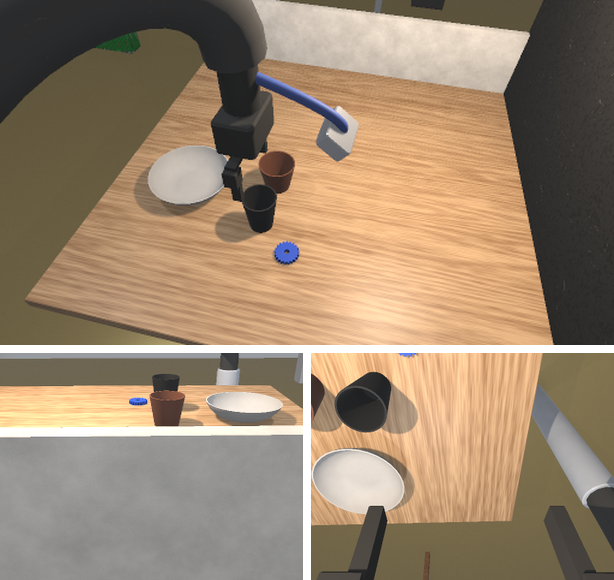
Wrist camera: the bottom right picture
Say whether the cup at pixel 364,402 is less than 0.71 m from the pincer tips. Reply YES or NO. YES.
